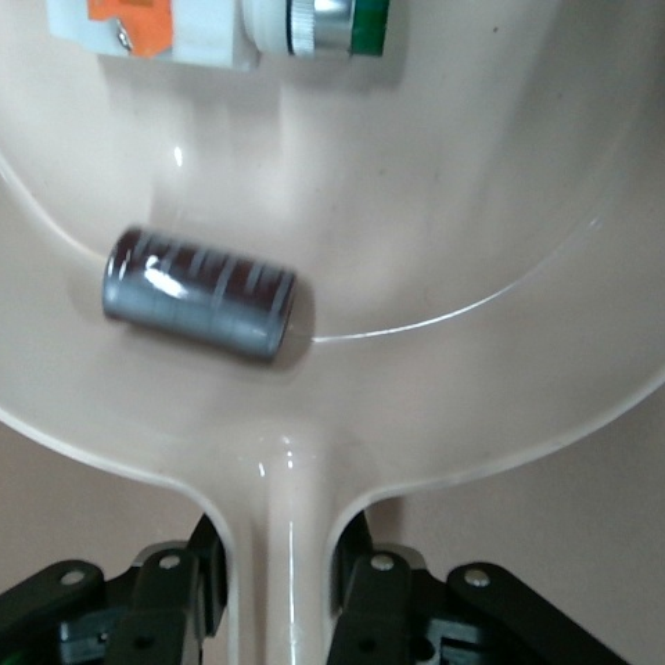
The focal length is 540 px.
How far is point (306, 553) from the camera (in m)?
0.125
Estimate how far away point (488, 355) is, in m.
0.143
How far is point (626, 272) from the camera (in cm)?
12.8
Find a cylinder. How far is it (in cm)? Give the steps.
Location: (169, 284)
Edge pixels: (105, 267), (287, 317)
Apparent size = sqrt((287 - 105)**2 + (317 - 267)**2) = 189 px
Actual size ~ 5.3 cm
Depth = focal length * actual size / apparent size = 540 * 5.3 / 189 = 15.1 cm
